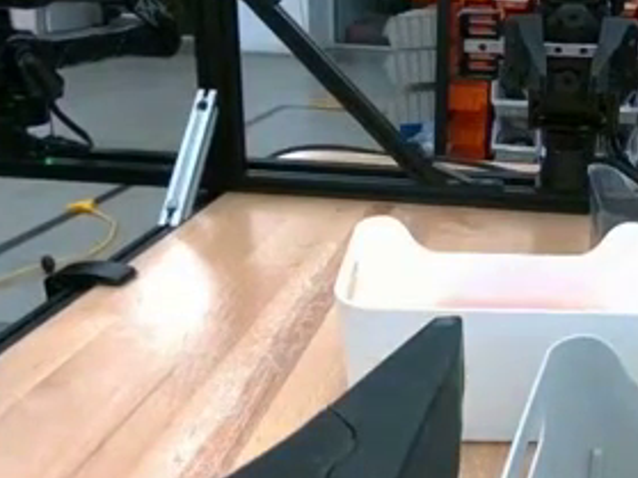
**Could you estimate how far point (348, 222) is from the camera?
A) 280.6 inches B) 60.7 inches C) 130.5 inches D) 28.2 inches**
D

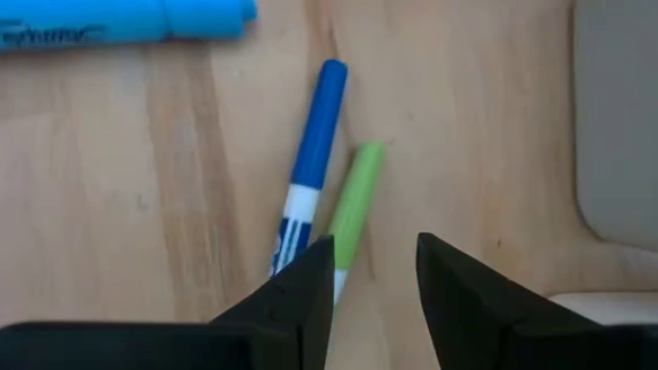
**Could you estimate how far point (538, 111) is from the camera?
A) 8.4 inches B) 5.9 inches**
B

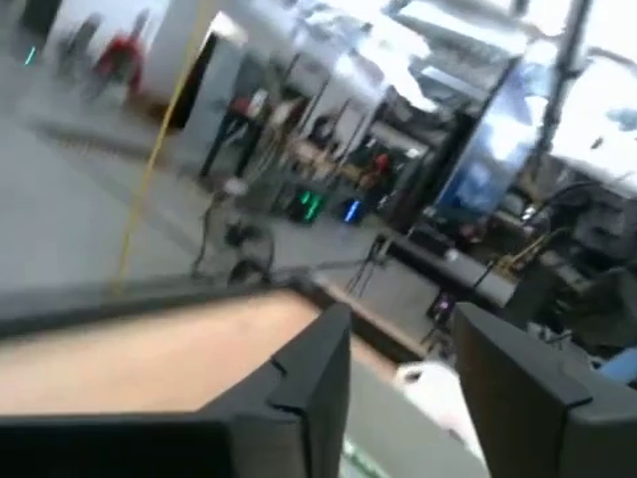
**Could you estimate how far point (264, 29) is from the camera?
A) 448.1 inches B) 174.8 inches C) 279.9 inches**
B

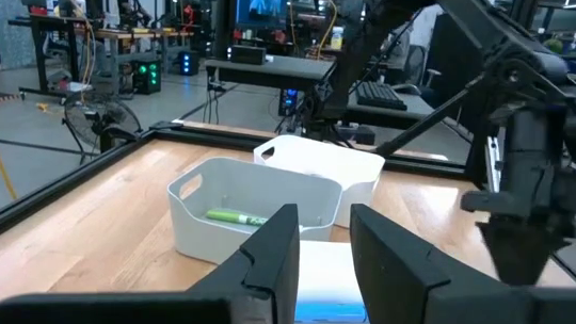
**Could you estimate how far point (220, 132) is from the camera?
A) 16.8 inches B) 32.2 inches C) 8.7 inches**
B

